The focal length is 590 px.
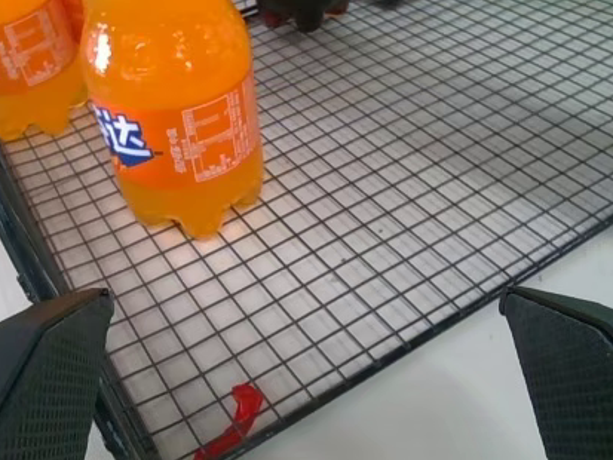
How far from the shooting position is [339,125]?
0.979ft

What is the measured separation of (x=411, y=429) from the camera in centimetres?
18.0

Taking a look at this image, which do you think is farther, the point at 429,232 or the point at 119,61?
the point at 429,232

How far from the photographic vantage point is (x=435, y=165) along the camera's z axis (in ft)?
0.892

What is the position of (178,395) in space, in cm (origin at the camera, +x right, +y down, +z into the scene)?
(-4.3, 5.6, 19.3)

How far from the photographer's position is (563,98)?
0.996 feet

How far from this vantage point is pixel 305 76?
0.334m

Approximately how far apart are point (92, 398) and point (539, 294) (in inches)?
2.95

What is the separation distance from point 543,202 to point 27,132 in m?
0.252

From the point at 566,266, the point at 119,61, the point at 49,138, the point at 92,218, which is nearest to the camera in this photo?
the point at 119,61

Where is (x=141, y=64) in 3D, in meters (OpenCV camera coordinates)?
(-0.055, -0.055, 0.191)

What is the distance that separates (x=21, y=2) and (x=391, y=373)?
0.726 ft

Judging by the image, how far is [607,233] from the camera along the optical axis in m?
0.234

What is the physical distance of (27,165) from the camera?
0.285 m

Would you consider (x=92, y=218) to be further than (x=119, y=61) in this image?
Yes

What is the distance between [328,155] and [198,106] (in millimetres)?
93

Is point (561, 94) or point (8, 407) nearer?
point (8, 407)

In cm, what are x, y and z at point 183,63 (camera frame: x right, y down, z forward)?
(-4.1, -5.5, 19.3)

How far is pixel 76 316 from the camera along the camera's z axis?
0.282 ft

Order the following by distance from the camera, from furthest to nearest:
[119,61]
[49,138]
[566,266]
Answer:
[49,138]
[566,266]
[119,61]

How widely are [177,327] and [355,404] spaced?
0.235 feet

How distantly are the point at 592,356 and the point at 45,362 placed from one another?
7.2 centimetres

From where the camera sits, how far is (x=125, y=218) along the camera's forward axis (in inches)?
10.21
